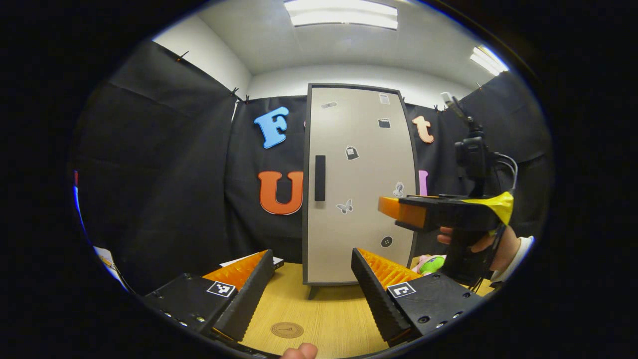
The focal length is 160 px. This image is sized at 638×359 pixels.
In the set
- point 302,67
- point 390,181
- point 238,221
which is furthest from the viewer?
point 302,67

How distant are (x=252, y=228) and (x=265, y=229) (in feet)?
0.353

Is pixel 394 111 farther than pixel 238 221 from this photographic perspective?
No

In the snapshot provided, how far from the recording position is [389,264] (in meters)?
0.106

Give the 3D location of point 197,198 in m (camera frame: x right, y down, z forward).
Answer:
(-0.818, 0.142, 0.855)

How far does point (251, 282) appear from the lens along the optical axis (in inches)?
3.30

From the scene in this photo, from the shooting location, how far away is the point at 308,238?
0.425m

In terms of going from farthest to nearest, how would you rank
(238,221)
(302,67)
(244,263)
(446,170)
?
1. (302,67)
2. (238,221)
3. (446,170)
4. (244,263)

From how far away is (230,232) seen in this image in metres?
1.062

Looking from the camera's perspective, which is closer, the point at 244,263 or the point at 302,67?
the point at 244,263

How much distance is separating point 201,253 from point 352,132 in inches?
49.38

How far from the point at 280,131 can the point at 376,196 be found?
2.824 feet

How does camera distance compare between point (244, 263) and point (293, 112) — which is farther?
point (293, 112)

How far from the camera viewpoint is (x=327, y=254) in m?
0.417

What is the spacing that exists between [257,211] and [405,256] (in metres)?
0.980

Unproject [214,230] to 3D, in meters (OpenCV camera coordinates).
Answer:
(-0.760, 0.413, 0.936)

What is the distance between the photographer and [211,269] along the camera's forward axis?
0.825 metres

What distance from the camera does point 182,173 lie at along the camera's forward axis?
0.753 metres

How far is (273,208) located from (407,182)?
0.830 m

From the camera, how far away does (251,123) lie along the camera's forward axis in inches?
43.15

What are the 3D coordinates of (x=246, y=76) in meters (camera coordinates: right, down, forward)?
(-0.964, -1.609, 1.564)

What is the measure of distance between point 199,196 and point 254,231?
496 mm

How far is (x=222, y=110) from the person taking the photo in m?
1.008
